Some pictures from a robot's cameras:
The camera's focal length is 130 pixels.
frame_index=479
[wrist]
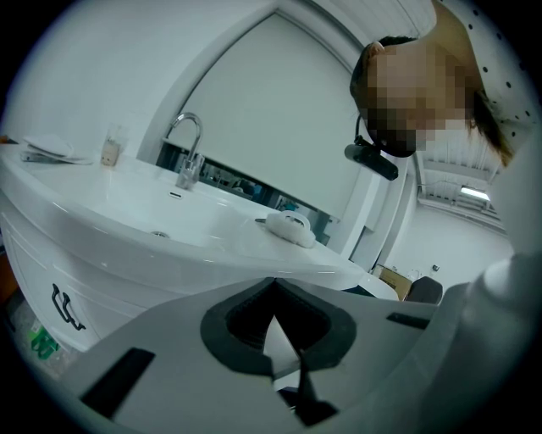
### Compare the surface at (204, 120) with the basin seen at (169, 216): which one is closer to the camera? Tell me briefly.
The basin seen at (169, 216) is closer.

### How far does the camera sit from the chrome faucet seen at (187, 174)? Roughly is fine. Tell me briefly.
The chrome faucet seen at (187, 174) sits about 408 millimeters away.

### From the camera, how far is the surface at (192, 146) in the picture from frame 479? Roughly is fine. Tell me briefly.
Estimated at 402 millimeters.

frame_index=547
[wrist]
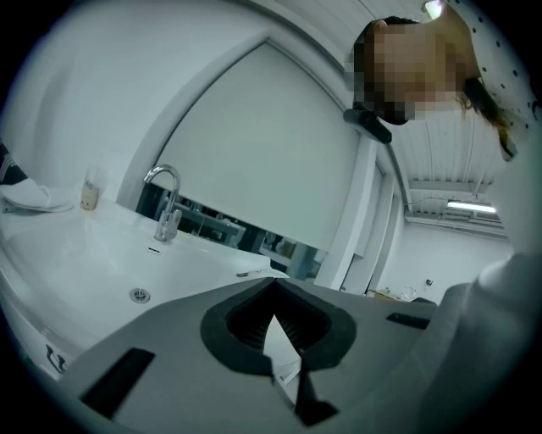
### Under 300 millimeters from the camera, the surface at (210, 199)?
no

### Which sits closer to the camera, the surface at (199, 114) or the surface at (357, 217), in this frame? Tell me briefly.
The surface at (199, 114) is closer.

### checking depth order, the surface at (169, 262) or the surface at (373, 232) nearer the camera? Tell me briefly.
The surface at (169, 262) is the nearer one.

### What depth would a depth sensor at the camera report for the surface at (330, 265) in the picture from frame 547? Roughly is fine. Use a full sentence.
The camera is 1119 millimeters from the surface at (330, 265) in the picture from frame 547.

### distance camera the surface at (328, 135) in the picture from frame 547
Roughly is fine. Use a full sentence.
The camera is 1010 millimeters from the surface at (328, 135) in the picture from frame 547.

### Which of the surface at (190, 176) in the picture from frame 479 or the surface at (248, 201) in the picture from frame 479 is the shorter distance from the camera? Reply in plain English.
Looks like the surface at (190, 176) in the picture from frame 479.

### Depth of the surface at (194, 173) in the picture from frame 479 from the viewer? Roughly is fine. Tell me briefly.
Looks like 416 millimeters.

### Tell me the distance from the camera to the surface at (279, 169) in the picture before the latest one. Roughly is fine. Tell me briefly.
Roughly 820 millimeters.

